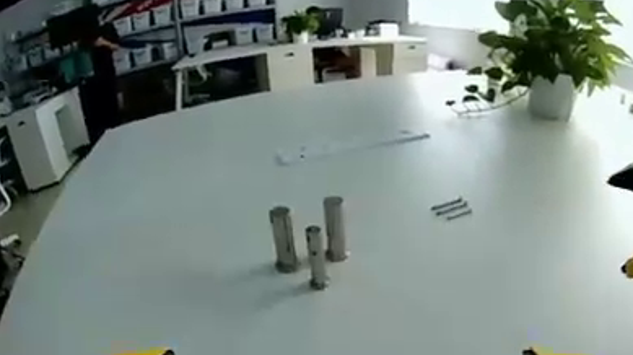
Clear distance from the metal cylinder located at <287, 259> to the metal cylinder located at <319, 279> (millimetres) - 27 mm
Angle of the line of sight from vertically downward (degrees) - 64°
